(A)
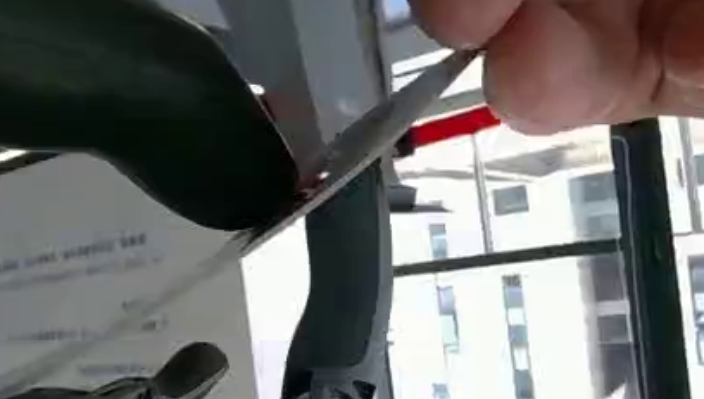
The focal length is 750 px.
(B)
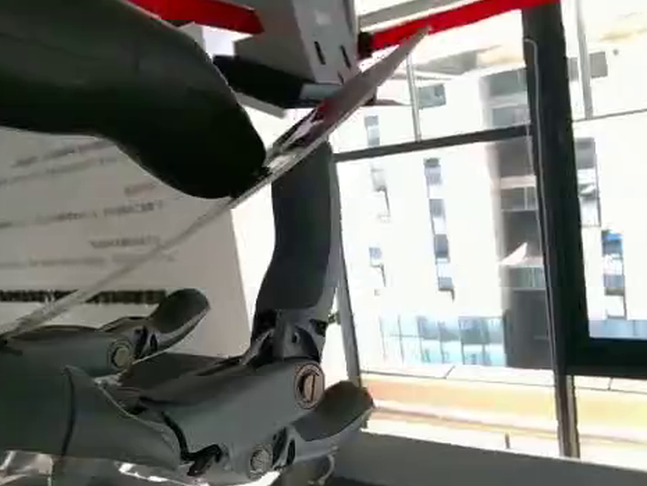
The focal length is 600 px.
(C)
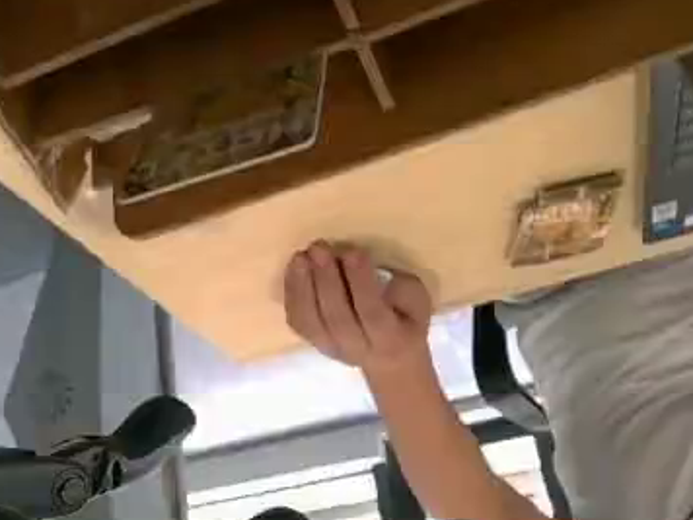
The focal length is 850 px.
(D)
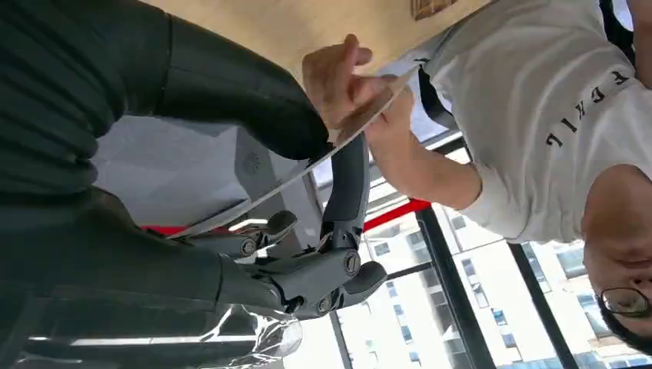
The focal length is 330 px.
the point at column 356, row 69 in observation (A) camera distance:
1.37 m
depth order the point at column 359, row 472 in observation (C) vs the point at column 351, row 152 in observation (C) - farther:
the point at column 359, row 472 in observation (C)
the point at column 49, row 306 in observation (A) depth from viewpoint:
3.76 m
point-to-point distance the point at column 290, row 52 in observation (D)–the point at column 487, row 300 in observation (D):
3.39 m
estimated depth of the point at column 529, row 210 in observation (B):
3.69 m
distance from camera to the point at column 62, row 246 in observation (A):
3.70 m
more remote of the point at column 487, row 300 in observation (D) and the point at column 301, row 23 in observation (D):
the point at column 487, row 300 in observation (D)
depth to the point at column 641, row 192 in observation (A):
3.37 m
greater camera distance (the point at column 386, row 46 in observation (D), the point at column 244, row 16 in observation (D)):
the point at column 386, row 46 in observation (D)
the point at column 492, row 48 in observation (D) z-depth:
0.63 m
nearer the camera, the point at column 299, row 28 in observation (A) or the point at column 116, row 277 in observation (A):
the point at column 299, row 28 in observation (A)
